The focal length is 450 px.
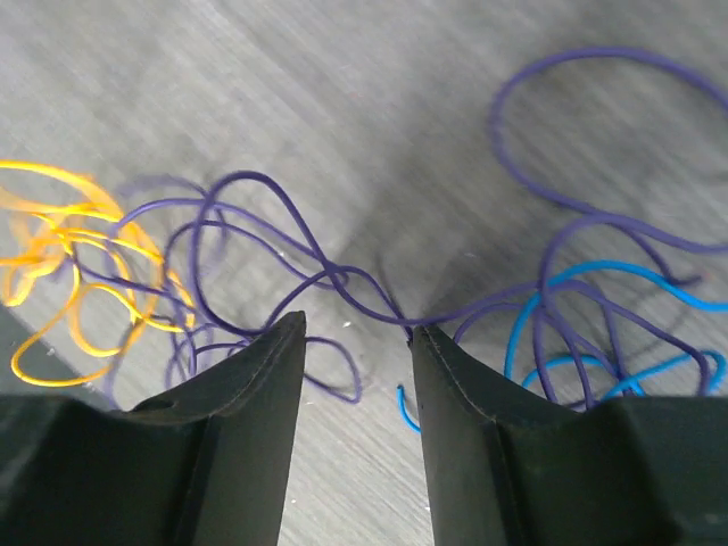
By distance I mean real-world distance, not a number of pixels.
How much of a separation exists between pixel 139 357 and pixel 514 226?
19.6cm

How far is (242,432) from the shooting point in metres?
0.073

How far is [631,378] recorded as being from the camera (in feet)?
0.420

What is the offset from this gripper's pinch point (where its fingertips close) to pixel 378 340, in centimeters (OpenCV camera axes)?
(0.7, 0.6, 1.0)

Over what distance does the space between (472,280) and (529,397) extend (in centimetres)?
5.7

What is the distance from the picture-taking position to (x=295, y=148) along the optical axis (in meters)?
0.138

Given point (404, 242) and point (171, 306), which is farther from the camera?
point (171, 306)

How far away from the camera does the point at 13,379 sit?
29.1cm

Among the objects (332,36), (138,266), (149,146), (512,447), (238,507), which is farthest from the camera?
(138,266)

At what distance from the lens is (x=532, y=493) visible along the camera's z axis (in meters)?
0.051

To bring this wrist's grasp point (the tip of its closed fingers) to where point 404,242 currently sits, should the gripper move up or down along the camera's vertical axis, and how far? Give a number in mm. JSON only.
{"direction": "up", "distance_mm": 27}

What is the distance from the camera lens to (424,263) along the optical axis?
0.139 meters

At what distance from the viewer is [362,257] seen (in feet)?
0.481

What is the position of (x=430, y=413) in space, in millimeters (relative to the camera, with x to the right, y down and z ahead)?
(15, 32, 102)

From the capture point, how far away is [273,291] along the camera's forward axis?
0.554 ft

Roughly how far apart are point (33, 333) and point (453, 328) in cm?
25.1

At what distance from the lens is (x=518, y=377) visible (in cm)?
14.4

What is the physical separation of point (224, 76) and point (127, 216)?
79 millimetres

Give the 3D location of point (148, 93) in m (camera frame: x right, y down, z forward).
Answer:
(-0.074, -0.061, 0.151)

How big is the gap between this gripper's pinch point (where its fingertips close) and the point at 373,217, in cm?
3.7

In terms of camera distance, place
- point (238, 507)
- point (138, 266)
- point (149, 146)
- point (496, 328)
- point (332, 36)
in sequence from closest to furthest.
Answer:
point (238, 507) → point (332, 36) → point (496, 328) → point (149, 146) → point (138, 266)

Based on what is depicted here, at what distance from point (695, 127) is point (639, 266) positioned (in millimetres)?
35

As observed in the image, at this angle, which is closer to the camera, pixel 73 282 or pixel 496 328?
pixel 496 328

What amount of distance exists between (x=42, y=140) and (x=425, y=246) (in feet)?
0.540

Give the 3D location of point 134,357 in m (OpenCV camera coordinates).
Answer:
(-0.119, 0.044, 0.228)

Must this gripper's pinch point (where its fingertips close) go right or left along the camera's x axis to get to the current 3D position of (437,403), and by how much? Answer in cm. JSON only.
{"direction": "right", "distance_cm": 1.8}

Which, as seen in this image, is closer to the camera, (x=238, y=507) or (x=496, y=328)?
(x=238, y=507)
